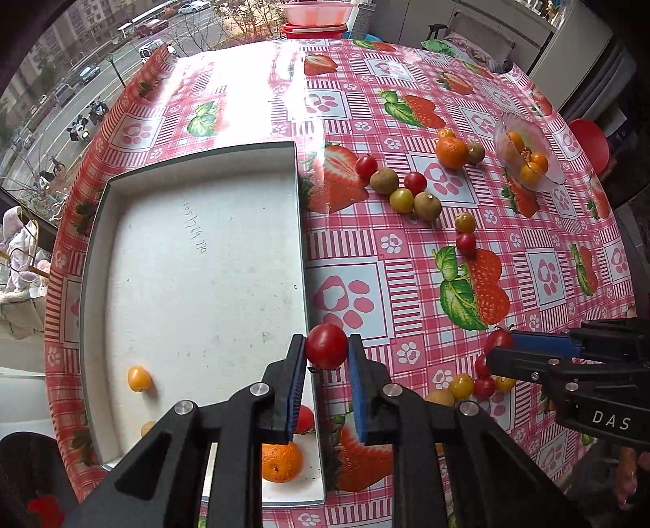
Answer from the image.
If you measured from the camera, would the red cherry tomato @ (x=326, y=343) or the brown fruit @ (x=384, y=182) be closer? The red cherry tomato
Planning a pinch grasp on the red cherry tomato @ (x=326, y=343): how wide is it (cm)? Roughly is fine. 2 cm
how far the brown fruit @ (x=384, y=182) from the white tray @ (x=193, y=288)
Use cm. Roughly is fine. 19 cm
